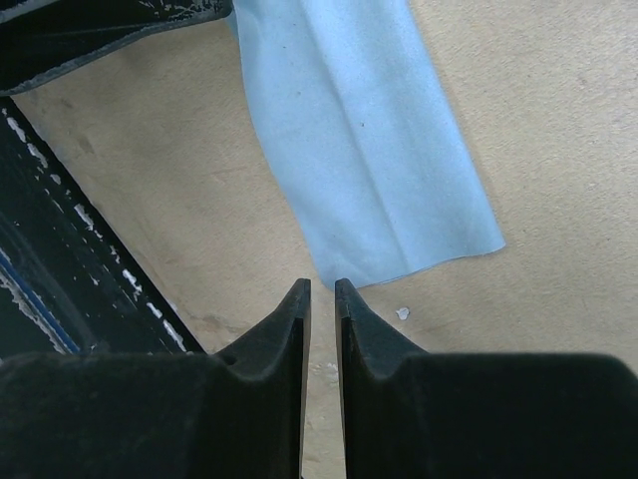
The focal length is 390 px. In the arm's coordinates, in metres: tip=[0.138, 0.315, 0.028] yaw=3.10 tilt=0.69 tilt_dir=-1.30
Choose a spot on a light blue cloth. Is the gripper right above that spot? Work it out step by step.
Light blue cloth: pixel (366, 154)
Going straight down, the gripper lands at: (333, 272)
Offset right in the image: about 0.014 m
Offset up in the image: about 0.049 m
Image right, in the arm's axes = (cos(yaw), sin(yaw)) = (cos(3.10), sin(3.10)) = (-0.999, 0.042)
Image up, in the arm's axes = (-sin(yaw), cos(yaw)) = (-0.042, -0.999)
Move = offset right * image right + offset up * image up = 0.014 * (-0.999, 0.042) + 0.049 * (-0.042, -0.999) = (-0.016, -0.048) m
Goal = tip + move = (0.138, 0.315) + (-0.016, -0.048) = (0.122, 0.267) m
Length of the move = sqrt((-0.016)^2 + (-0.048)^2) = 0.051 m
Lined up (within 0.02 m)? 0.051 >= 0.02, so no
